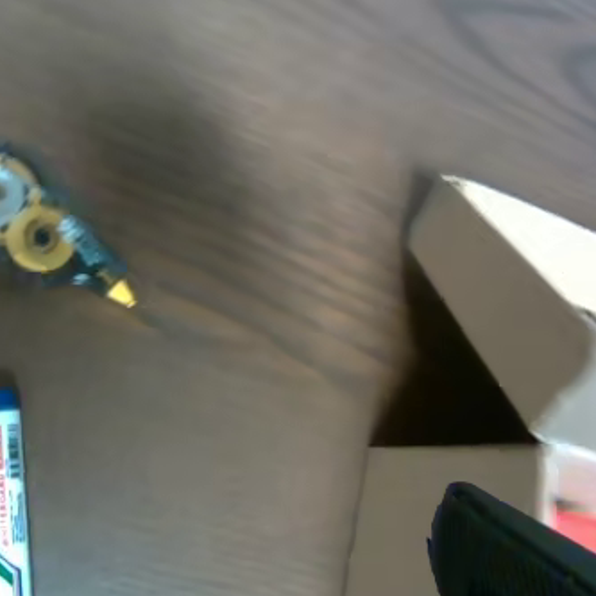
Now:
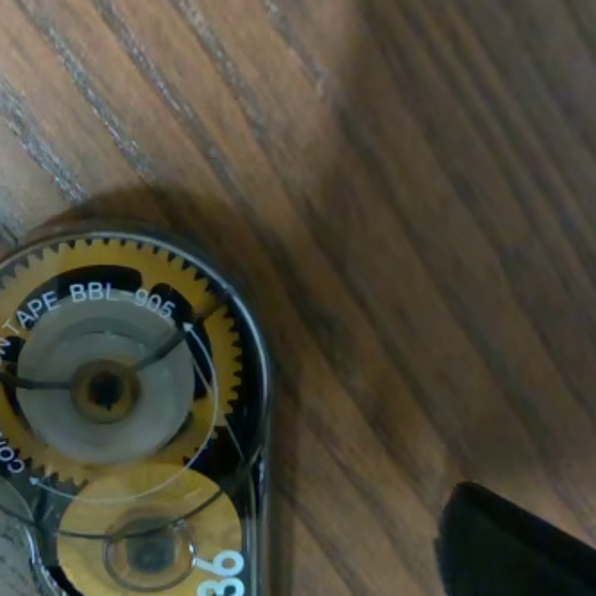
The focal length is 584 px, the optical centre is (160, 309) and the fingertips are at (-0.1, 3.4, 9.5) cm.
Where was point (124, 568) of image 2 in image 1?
[33, 245]
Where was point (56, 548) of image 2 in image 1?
[6, 246]
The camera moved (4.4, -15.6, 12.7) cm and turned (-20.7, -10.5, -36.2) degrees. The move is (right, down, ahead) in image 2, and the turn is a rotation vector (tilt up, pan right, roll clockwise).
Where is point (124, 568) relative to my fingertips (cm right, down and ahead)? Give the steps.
Same point in image 1: (33, 245)
Lens distortion: small
Without the rotation = (33, 245) rotated by (20.7, 10.5, 36.2) degrees = (266, -10)
Disparity in y = -10 − 568 = -578 px
Pixels from centre = -10 − 309 = -319 px
Depth = (focal length × move down − pixels from centre × move ahead) / disparity = (584 × (-15.6) − (-319) × 12.7) / (-578) = (-9110.4 − (-4051.3)) / (-578) = -5059.1 / (-578) = 8.8 cm
Right of the camera = (x − centre x) × depth / focal length = (124 − 160) × 8.8 / 584 = -0.5 cm
Down from the camera = (y − centre y) × depth / focal length = (568 − 309) × 8.8 / 584 = 3.9 cm
Offset = (right, down, depth) − fingertips = (-0.5, 3.9, 8.8) − (-0.1, 3.4, 9.5) = (-0.4, 0.5, -0.7) cm
Between the fingers? yes
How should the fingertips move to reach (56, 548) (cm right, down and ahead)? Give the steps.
Same point in image 1: (6, 246)
Lens distortion: small
Without the rotation = (6, 246) rotated by (20.7, 10.5, 36.2) degrees = (241, -26)
Disparity in y = -26 − 548 = -574 px
Pixels from centre = -26 − 309 = -335 px
Depth = (focal length × move down − pixels from centre × move ahead) / disparity = (584 × (-15.6) − (-335) × 12.7) / (-574) = (-9110.4 − (-4254.5)) / (-574) = -4855.9 / (-574) = 8.5 cm
Right of the camera = (x − centre x) × depth / focal length = (56 − 160) × 8.5 / 584 = -1.5 cm
Down from the camera = (y − centre y) × depth / focal length = (548 − 309) × 8.5 / 584 = 3.5 cm
Offset = (right, down, depth) − fingertips = (-1.5, 3.5, 8.5) − (-0.1, 3.4, 9.5) = (-1.4, 0.1, -1.0) cm
Between the fingers? yes
